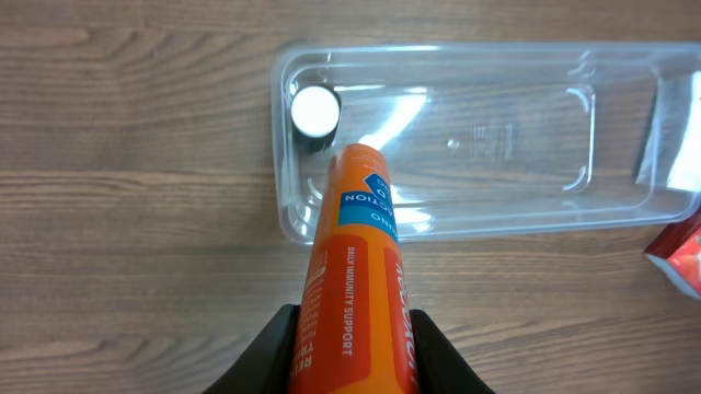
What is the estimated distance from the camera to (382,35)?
326 millimetres

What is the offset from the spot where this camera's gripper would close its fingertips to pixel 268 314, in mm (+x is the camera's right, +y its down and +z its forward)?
(-81, 80, 251)

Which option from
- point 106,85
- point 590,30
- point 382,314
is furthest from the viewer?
point 590,30

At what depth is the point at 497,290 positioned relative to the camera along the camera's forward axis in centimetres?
37.0

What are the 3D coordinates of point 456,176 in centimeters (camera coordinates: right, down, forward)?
(10.2, -2.1, 34.9)

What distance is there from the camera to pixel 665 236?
0.379m

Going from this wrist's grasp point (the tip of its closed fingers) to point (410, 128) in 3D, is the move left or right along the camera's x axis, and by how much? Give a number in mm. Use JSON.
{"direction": "right", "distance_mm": 56}

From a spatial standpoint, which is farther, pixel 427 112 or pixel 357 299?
pixel 427 112

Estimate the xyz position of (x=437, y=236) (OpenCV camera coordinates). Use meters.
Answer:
(0.085, 0.038, 0.355)

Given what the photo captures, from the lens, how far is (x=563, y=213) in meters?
0.366

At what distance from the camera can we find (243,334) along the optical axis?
346 mm

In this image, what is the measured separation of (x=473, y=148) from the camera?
13.67 inches

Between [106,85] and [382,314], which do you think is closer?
[382,314]

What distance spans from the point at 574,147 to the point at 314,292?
36.5cm

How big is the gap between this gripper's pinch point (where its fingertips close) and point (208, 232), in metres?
0.270

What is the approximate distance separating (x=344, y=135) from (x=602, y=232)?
292mm

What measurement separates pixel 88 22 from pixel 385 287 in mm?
358

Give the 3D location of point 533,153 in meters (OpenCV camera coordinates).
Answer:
(0.182, -0.045, 0.355)

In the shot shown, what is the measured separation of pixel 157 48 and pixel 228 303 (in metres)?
0.240

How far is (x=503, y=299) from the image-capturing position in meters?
0.372

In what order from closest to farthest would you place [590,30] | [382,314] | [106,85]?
1. [382,314]
2. [106,85]
3. [590,30]

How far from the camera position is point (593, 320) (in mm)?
386

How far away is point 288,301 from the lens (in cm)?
34.7

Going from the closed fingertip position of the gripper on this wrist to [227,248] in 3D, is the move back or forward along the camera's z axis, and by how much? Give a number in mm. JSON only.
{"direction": "forward", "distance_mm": 239}

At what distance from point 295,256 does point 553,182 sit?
0.887ft

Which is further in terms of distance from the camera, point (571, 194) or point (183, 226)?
point (571, 194)

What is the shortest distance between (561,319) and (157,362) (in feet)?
1.371
